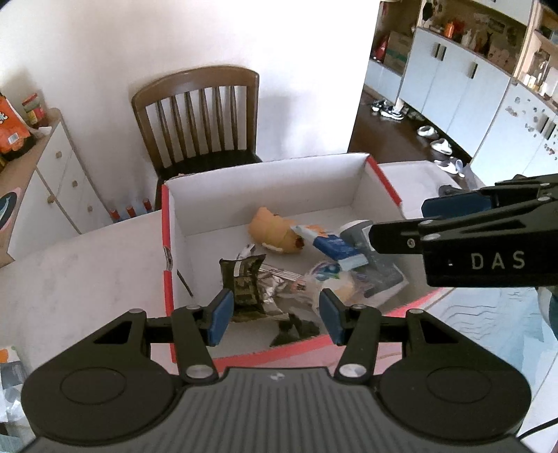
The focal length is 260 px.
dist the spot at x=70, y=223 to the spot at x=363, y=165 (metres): 0.796
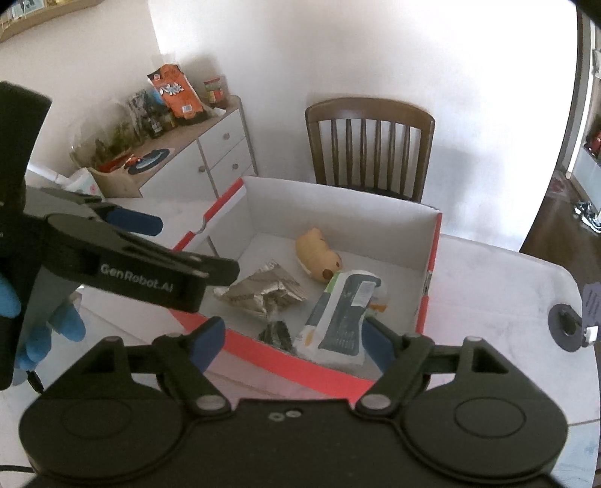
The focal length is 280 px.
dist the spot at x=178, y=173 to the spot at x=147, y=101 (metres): 0.396
